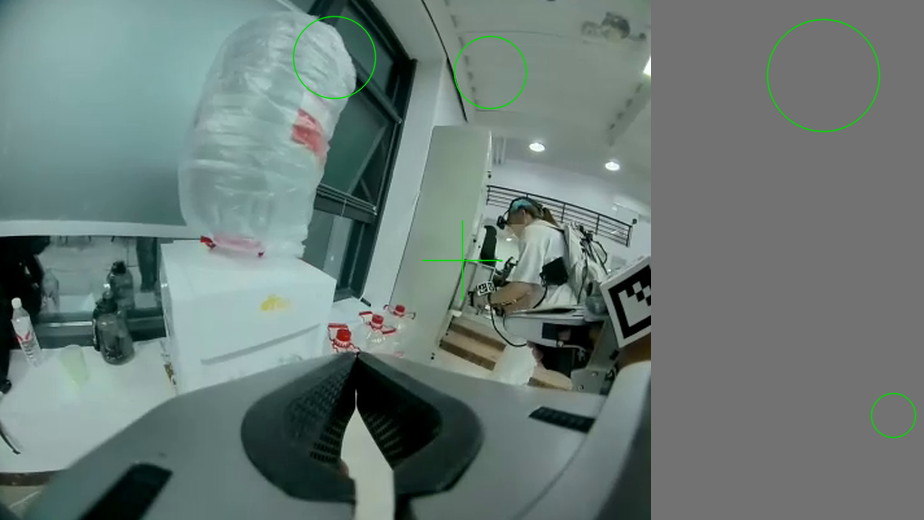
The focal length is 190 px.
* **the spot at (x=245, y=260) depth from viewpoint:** 0.34 metres.
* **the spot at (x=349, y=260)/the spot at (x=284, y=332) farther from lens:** The spot at (x=349, y=260).
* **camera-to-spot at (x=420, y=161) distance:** 1.26 metres.
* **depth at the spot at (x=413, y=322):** 1.21 metres.
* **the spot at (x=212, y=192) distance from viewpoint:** 0.26 metres.
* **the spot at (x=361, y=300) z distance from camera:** 1.61 metres.
